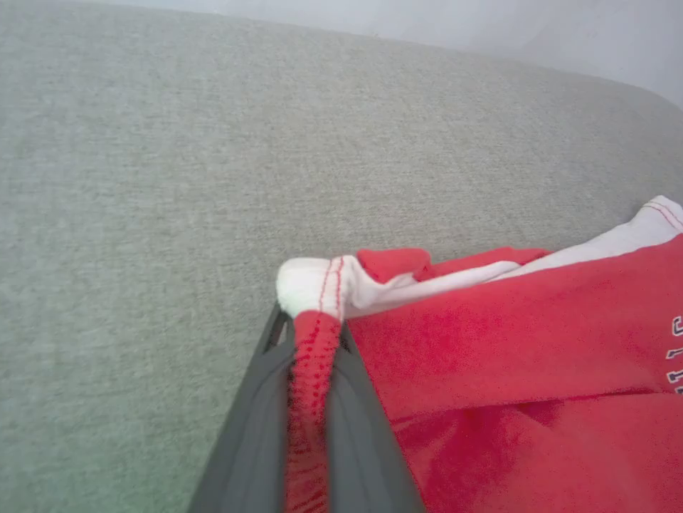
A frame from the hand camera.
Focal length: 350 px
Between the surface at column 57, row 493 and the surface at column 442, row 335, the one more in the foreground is the surface at column 57, row 493.
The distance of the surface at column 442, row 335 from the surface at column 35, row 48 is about 231 mm.
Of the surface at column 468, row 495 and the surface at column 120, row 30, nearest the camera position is the surface at column 468, row 495.
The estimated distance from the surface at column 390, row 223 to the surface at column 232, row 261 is 77 mm.
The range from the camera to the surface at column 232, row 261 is 133 mm.
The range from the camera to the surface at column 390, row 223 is 171 mm.
